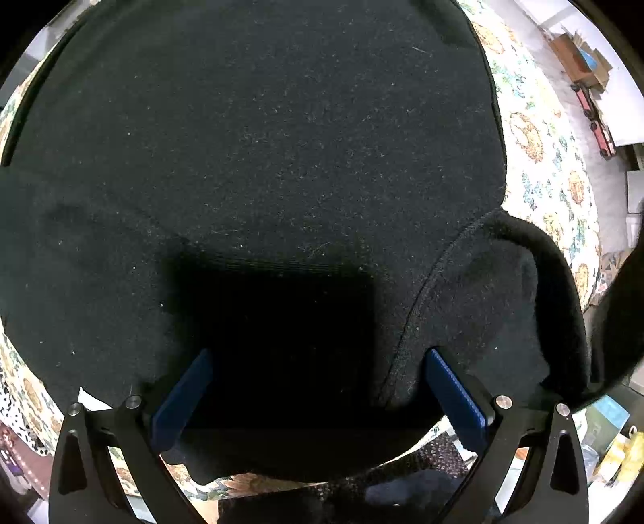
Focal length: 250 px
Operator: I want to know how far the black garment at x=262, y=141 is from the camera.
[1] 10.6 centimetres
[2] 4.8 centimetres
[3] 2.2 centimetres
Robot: 1
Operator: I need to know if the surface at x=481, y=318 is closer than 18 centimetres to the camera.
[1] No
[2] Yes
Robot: 2
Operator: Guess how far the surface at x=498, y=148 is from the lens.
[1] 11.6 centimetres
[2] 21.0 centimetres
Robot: 1
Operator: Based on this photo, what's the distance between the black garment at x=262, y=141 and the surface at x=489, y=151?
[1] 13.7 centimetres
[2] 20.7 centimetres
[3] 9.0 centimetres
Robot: 1
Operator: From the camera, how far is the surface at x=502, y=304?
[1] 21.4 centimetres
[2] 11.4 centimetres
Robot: 2
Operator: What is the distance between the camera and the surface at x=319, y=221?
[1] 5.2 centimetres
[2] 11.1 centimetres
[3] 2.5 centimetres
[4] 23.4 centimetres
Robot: 2
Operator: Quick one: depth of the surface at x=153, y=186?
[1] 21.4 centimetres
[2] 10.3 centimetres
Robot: 2
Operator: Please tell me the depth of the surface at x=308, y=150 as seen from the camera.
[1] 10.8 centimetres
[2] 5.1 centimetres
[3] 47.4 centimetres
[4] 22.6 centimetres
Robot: 1
